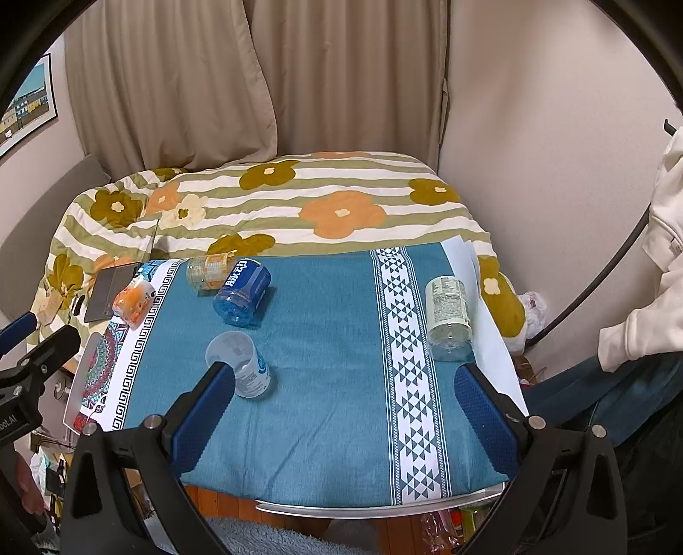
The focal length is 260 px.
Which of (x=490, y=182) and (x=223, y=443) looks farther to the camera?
(x=490, y=182)

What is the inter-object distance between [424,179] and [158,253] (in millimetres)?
1124

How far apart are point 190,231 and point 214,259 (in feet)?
2.076

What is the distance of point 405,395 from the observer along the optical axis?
311 mm

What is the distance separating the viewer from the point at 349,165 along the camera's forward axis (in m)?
1.104

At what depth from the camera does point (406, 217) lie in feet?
2.791

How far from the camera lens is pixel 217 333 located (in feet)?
1.223

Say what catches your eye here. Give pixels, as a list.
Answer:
- cup (240, 361)

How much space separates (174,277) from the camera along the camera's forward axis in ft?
1.484

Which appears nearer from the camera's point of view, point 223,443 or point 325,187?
point 223,443

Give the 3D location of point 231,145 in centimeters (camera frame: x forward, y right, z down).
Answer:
(119.2, -61.5, -80.2)

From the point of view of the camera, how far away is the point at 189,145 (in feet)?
3.913

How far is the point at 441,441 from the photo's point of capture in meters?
0.267

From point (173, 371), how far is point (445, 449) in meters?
0.395

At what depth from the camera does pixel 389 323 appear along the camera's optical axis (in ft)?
1.258

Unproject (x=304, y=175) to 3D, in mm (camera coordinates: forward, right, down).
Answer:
(1040, -163, -494)

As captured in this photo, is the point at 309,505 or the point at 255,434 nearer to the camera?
the point at 309,505

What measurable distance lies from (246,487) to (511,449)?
300 mm
